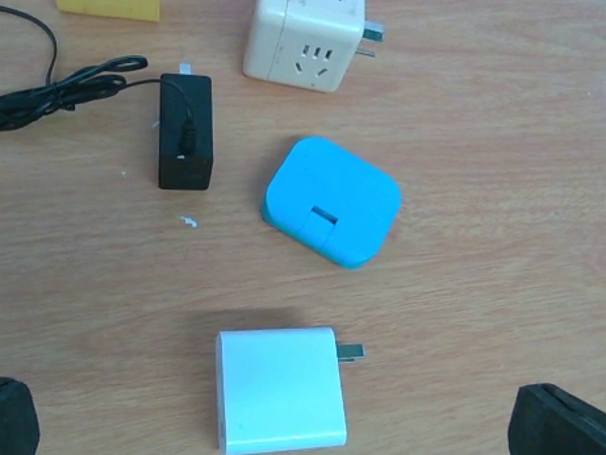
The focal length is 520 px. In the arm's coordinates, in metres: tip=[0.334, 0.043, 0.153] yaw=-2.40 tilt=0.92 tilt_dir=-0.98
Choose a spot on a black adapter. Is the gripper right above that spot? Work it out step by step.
Black adapter: at (186, 122)
Spot straight below the gripper: (207, 447)
Gap right in the image ~ -0.023 m
Gap up in the image ~ 0.131 m
Image right, in the arm's axes = (cos(yaw), sin(yaw)) = (cos(-2.40), sin(-2.40)) = (-0.737, -0.675)
Image up, in the arm's axes = (-sin(yaw), cos(yaw)) = (0.675, -0.737)
Move = gap right * image right + gap up * image up = -0.023 * (-0.737, -0.675) + 0.131 * (0.675, -0.737) = (0.105, -0.081) m
Goal = tip + move = (0.334, 0.043) + (0.105, -0.081) = (0.439, -0.038) m
Length of the move = sqrt(0.105**2 + (-0.081)**2) = 0.133 m
Lined up (within 0.02 m)? 0.133 >= 0.02, so no
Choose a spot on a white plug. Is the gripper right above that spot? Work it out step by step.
White plug: at (308, 24)
Spot straight below the gripper: (207, 447)
Gap right in the image ~ 0.032 m
Gap up in the image ~ 0.197 m
Image right, in the arm's axes = (cos(yaw), sin(yaw)) = (cos(-2.40), sin(-2.40)) = (-0.737, -0.675)
Image up, in the arm's axes = (-sin(yaw), cos(yaw)) = (0.675, -0.737)
Move = gap right * image right + gap up * image up = 0.032 * (-0.737, -0.675) + 0.197 * (0.675, -0.737) = (0.109, -0.167) m
Goal = tip + move = (0.334, 0.043) + (0.109, -0.167) = (0.443, -0.124) m
Length of the move = sqrt(0.109**2 + (-0.167)**2) = 0.199 m
Lined up (within 0.02 m)? 0.199 >= 0.02, so no
